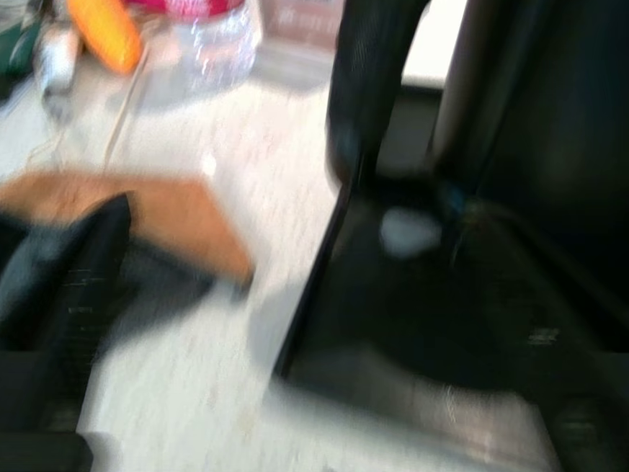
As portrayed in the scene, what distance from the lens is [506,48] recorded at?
189 mm

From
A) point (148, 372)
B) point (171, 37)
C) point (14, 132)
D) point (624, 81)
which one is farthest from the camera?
point (171, 37)

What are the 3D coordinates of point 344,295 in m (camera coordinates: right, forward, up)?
(0.015, 0.253, -0.032)

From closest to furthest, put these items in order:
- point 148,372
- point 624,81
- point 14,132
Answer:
point 624,81 → point 148,372 → point 14,132

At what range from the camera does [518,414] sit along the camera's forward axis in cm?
21.7

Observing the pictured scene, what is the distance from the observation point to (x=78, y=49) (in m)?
0.40

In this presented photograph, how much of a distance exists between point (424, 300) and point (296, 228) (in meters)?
0.09

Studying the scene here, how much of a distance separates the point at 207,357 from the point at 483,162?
16.3 centimetres

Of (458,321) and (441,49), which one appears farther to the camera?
(441,49)

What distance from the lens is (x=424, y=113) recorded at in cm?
34.5

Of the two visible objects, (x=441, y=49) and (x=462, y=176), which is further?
(x=441, y=49)

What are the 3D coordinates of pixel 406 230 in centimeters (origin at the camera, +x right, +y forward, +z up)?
(5.1, 27.1, 0.3)

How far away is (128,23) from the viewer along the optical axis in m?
0.41

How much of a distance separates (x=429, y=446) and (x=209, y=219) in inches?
6.51

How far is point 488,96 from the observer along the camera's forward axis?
205 millimetres

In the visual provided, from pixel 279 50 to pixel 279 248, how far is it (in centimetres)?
21.3

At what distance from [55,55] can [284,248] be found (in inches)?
11.06

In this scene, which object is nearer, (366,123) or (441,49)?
(366,123)

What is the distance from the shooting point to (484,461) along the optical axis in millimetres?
203

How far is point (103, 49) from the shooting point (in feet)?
1.30

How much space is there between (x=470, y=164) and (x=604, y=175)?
0.05 m

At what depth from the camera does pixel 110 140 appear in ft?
1.16

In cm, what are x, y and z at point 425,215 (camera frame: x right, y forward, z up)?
(5.9, 26.4, 1.1)
